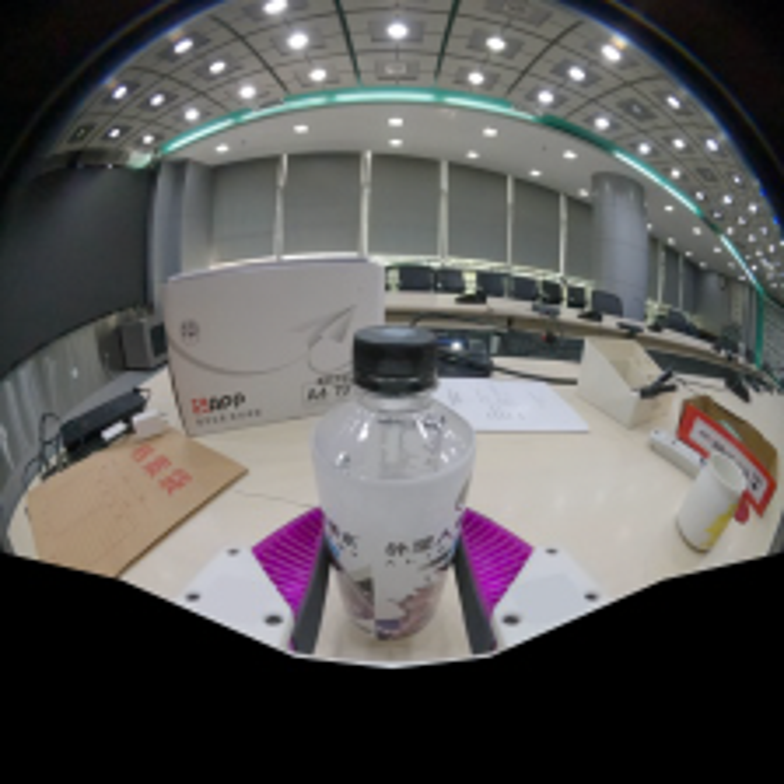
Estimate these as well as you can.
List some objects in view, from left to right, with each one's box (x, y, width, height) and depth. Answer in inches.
white cardboard box: [164, 256, 221, 178]; 14.4 in
black office chair: [396, 266, 38, 24]; 172.9 in
white paper sheet: [434, 378, 154, 56]; 19.7 in
black office chair: [434, 270, 32, 24]; 184.3 in
black office chair: [476, 273, 32, 25]; 182.3 in
black office chair: [511, 276, 28, 25]; 191.7 in
black office chair: [542, 280, 22, 24]; 204.0 in
black office chair: [567, 287, 21, 21]; 213.8 in
white cardboard box: [578, 340, 94, 87]; 17.8 in
black office chair: [592, 290, 31, 28]; 113.9 in

